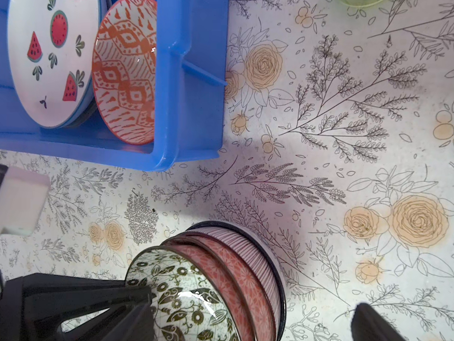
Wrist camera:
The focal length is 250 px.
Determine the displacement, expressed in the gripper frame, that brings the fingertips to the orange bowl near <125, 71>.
Left: 129 mm, then up: 62 mm, then forward: 221 mm.
